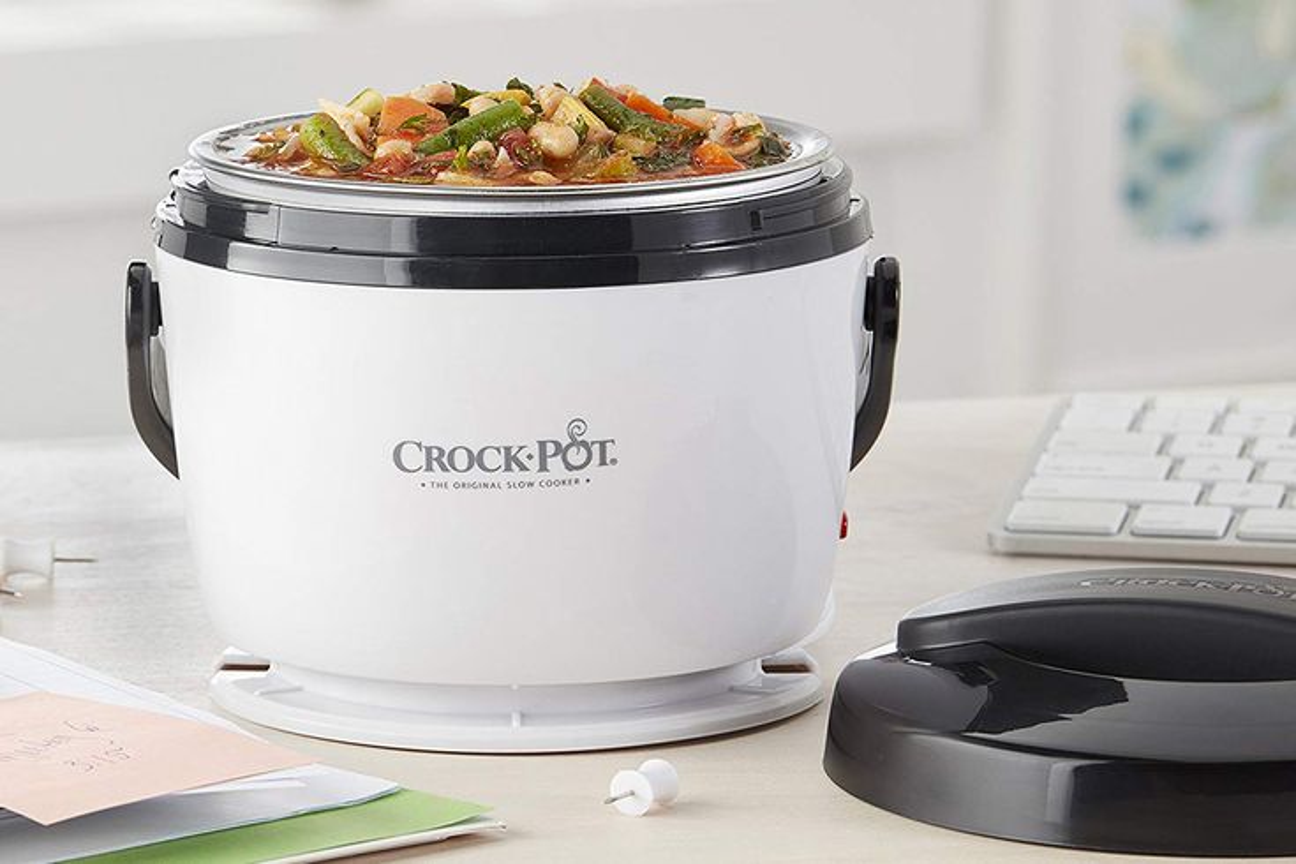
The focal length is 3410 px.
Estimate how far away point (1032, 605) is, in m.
0.73
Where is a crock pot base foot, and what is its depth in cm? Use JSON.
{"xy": [533, 723], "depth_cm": 76.8}
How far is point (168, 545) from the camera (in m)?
0.95
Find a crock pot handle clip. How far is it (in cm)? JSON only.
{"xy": [143, 364], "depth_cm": 79.2}
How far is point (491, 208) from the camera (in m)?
0.73
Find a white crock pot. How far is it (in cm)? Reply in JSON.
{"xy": [513, 441], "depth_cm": 73.3}
